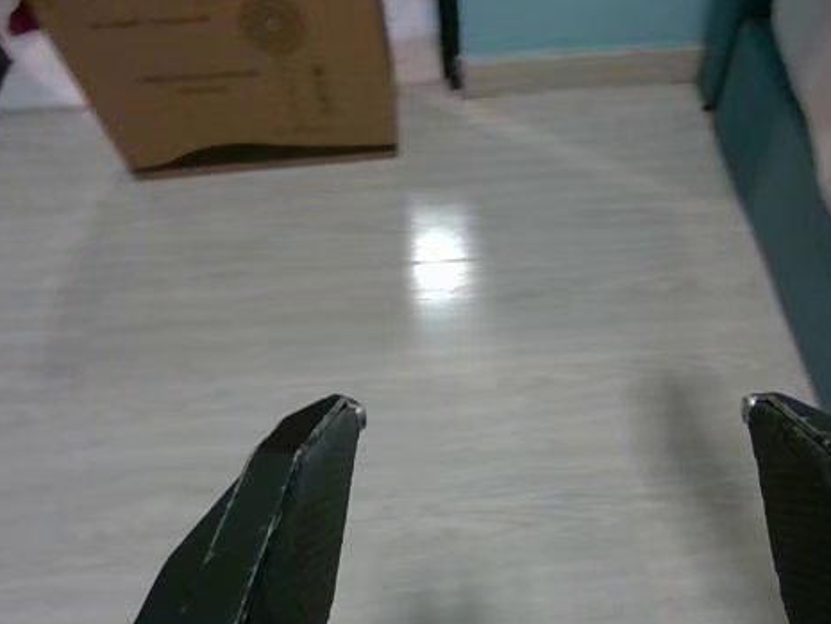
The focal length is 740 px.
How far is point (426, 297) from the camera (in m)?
1.01
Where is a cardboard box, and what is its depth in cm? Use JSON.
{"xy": [220, 38], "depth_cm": 96.0}
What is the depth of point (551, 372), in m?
0.95
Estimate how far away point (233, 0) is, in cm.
91.9
